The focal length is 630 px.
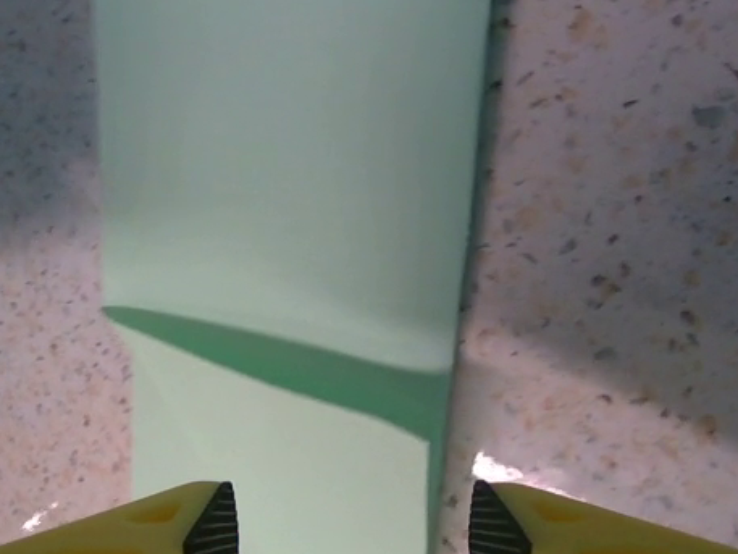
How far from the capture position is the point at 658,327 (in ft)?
0.362

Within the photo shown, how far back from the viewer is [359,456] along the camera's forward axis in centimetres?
14.5

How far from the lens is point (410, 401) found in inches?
5.36

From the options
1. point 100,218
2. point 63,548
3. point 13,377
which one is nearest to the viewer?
point 63,548

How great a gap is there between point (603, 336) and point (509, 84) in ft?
0.160

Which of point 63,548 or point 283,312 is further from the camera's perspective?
point 283,312

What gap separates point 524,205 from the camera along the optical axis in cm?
11.9

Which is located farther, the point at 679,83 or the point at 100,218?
the point at 100,218

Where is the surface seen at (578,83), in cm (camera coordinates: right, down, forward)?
(3.6, -3.4, 11.1)

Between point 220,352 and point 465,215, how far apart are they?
75mm

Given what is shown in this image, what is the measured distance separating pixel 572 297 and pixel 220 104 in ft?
0.300

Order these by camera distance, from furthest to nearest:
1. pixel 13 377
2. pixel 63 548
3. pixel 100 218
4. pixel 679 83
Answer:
pixel 13 377 → pixel 100 218 → pixel 679 83 → pixel 63 548

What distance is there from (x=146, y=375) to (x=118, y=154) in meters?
0.062

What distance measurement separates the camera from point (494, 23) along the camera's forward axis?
116 millimetres

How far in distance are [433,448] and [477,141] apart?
2.52 inches

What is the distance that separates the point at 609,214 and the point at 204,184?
9.4 cm

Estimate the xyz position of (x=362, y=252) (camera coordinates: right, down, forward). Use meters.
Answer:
(-0.001, -0.005, 0.136)

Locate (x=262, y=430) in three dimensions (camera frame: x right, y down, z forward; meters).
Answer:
(-0.027, 0.038, 0.158)

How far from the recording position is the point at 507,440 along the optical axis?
4.99 inches

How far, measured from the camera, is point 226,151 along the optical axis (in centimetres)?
15.0

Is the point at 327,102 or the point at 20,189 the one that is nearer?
the point at 327,102

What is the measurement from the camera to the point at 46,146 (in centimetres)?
18.3

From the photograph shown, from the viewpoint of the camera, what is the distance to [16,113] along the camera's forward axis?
0.187 meters
